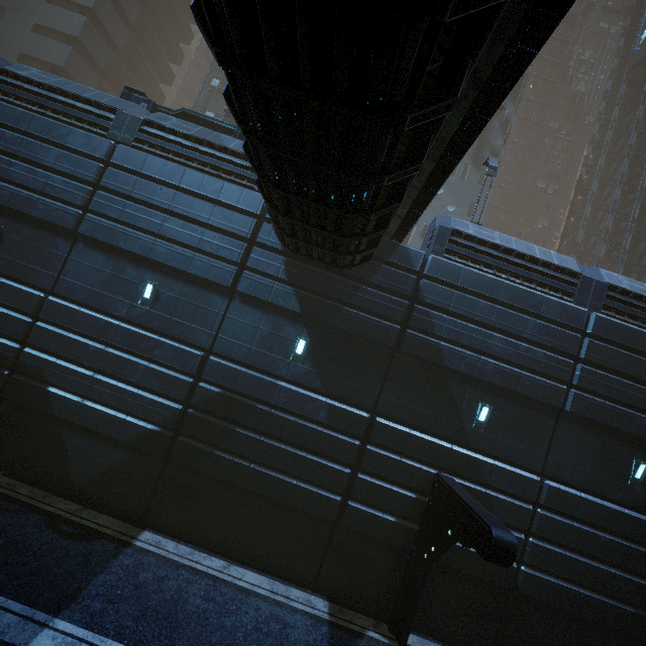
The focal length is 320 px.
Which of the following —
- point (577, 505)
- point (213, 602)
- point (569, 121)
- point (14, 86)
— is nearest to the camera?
point (213, 602)

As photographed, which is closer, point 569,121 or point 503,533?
point 503,533

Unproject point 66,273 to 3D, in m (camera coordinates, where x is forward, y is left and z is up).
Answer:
(11.43, 9.09, 1.77)

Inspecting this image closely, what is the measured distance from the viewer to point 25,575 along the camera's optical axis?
7594 mm

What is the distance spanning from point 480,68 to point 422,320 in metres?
7.39

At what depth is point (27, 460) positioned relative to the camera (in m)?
10.8

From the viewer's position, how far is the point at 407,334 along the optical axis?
11.1 m

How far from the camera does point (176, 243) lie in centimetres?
1157

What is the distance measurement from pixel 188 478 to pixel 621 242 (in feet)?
133

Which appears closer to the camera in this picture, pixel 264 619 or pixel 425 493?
pixel 264 619

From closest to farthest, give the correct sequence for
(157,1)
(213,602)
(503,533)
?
(503,533) → (213,602) → (157,1)

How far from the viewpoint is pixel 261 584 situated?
392 inches

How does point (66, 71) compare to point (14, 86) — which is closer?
point (14, 86)

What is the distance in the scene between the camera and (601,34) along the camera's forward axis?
55938 millimetres

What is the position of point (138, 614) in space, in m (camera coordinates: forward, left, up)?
(7.67, 4.37, -6.91)

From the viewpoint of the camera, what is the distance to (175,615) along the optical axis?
7973 millimetres

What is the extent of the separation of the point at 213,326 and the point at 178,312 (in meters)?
1.35

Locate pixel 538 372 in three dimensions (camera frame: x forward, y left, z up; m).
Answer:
(11.06, -7.38, -1.71)

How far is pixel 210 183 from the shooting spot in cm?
1159

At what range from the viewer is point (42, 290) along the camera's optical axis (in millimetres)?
11570

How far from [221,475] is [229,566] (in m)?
2.75

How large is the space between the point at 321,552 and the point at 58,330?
1157 cm

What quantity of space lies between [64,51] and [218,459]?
37371mm
